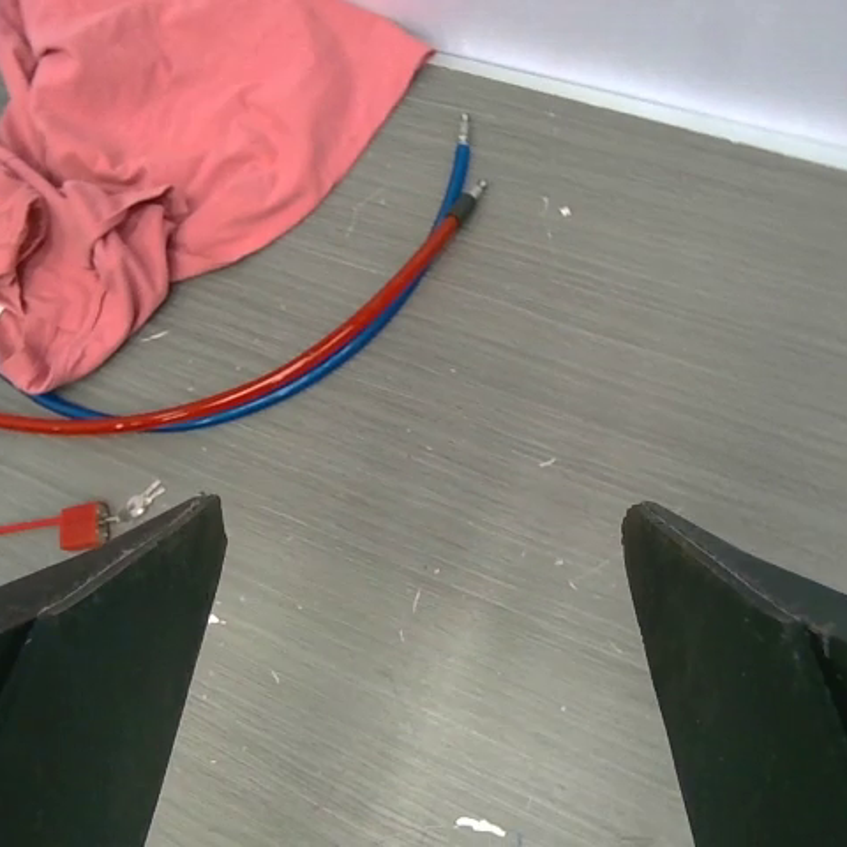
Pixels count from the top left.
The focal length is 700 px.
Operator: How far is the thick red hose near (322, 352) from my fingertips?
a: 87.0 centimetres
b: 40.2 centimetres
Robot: b
